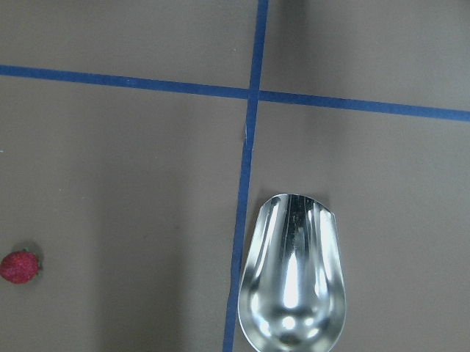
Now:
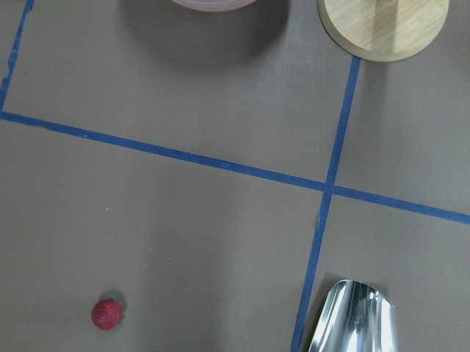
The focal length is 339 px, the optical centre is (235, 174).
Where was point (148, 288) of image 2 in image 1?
[64, 233]
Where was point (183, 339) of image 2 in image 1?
[112, 282]
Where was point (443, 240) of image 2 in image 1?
[385, 137]
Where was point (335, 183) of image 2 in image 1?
[260, 88]
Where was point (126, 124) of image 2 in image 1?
[7, 48]
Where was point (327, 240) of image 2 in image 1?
[257, 154]
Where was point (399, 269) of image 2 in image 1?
[339, 175]
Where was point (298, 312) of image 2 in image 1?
[234, 236]
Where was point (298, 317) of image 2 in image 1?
[235, 241]
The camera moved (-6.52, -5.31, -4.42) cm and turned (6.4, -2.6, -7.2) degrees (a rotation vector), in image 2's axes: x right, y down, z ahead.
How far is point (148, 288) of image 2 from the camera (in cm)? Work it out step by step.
In image 1: (64, 233)
Lens distortion: small
With the camera's turn undone = (64, 233) rotated by (-6.4, 2.6, 7.2) degrees = (71, 250)
Parallax in x = 71 - 148 = -77 px
Pixels from centre = 71 - 235 = -164 px
Depth = (focal length × move right - pixels from centre × move ahead) / parallax = (339 × (-6.52) - (-164) × (-4.42)) / (-77) = (-2210.28 - 724.88) / (-77) = -2935.16 / (-77) = 38.1 cm
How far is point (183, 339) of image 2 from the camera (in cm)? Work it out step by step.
In image 1: (112, 282)
Lens distortion: small
With the camera's turn undone = (112, 282) rotated by (-6.4, 2.6, 7.2) degrees = (109, 307)
Parallax in x = 109 - 183 = -74 px
Pixels from centre = 109 - 235 = -126 px
Depth = (focal length × move right - pixels from centre × move ahead) / parallax = (339 × (-6.52) - (-126) × (-4.42)) / (-74) = (-2210.28 - 556.92) / (-74) = -2767.2 / (-74) = 37.4 cm
